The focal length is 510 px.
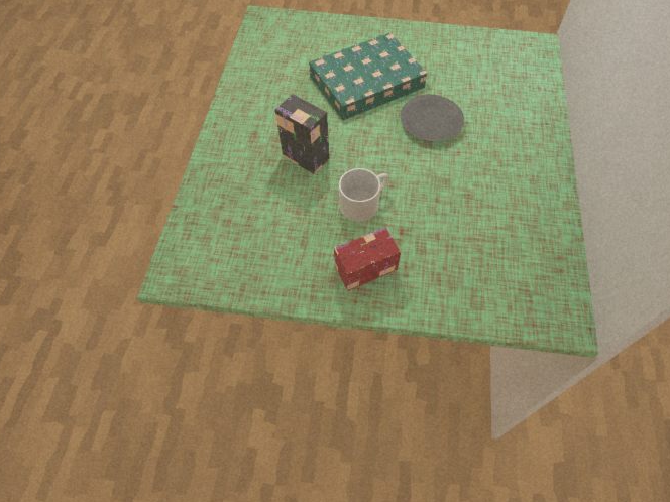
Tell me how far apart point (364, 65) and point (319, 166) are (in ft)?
1.095

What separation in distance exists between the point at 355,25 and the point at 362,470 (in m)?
1.421

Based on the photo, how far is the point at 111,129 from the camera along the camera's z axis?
2.489 meters

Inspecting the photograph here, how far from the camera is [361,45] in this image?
137.2 cm

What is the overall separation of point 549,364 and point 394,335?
75.2cm

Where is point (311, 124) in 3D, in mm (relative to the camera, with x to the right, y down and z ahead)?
(-50, -273, 1089)

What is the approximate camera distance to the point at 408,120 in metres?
1.288

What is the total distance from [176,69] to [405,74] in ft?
5.857

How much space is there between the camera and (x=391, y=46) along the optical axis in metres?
1.368

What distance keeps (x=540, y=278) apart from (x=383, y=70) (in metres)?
0.671

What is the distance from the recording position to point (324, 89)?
4.353 ft

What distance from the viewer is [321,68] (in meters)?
1.331

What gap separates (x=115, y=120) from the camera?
251.8 centimetres

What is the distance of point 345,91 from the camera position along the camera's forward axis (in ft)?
4.221

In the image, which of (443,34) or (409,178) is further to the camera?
(443,34)

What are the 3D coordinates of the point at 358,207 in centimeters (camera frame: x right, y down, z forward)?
(5.3, -9.6, 110.3)

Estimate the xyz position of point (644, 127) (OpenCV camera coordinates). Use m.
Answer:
(0.563, -0.225, 0.892)

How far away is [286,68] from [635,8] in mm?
855

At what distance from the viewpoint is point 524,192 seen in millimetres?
1184
